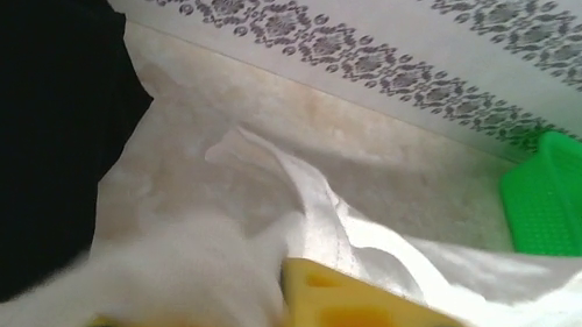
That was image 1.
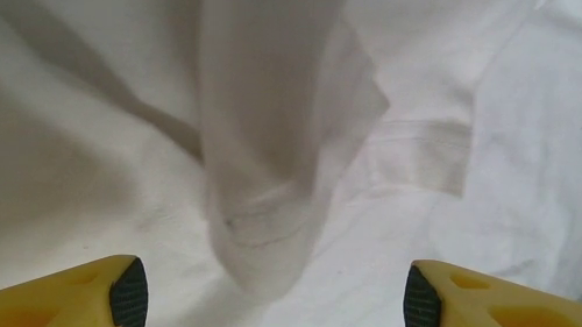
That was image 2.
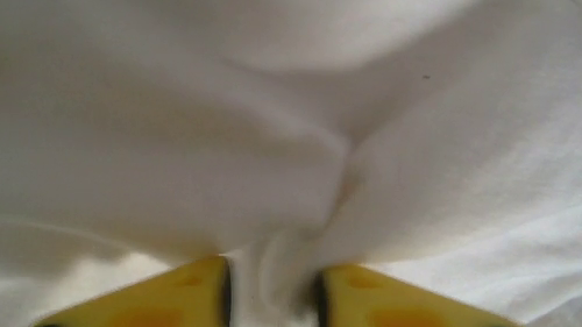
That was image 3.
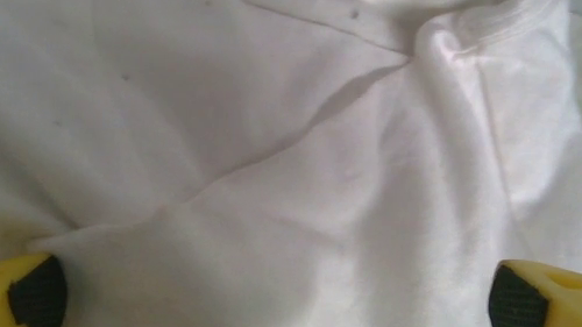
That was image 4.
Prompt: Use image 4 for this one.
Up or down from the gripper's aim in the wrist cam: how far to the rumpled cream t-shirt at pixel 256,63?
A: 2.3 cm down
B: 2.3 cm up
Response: B

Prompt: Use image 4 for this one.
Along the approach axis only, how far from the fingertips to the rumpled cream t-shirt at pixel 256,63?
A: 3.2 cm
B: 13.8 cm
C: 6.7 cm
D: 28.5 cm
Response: C

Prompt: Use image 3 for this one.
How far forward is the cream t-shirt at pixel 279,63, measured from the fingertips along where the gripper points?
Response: 2.3 cm

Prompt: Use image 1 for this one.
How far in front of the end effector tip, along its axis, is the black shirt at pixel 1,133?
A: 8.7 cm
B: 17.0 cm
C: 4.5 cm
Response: B

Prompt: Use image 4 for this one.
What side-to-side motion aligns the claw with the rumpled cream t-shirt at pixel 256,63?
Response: 0.6 cm left

